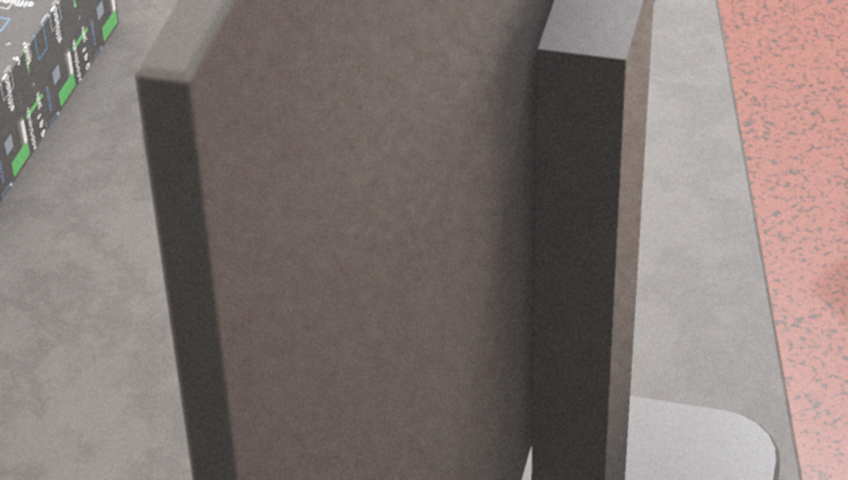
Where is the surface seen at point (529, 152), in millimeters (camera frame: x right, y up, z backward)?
(31, 25, -603)

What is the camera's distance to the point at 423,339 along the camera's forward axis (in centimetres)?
48.3

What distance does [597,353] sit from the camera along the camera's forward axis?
0.654 metres

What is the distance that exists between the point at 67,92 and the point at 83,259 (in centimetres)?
12.2

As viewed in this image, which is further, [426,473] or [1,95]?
[1,95]

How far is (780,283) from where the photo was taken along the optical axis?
2.041m

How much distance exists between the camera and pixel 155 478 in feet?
2.757

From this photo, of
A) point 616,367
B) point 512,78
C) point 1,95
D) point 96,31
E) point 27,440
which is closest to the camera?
point 512,78

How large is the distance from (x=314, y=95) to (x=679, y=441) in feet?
1.662

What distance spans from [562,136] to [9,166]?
0.444m

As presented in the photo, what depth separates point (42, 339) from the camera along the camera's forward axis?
0.903 meters

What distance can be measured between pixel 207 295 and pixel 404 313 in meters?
0.146

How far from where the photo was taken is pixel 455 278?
513mm

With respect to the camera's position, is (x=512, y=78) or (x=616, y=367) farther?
(x=616, y=367)

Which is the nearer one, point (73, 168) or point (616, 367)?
point (616, 367)

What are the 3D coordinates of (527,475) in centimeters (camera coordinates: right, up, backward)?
(4.1, -9.3, -82.3)

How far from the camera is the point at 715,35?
3.480 feet

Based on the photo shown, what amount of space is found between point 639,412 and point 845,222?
4.290 ft

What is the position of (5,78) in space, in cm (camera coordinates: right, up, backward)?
(-19.3, 7.4, -95.7)

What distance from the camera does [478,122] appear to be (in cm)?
51.4

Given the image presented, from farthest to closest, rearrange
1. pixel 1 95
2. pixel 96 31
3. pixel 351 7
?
pixel 96 31 → pixel 1 95 → pixel 351 7

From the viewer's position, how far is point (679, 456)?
829 millimetres

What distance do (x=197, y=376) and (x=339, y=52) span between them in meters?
0.071
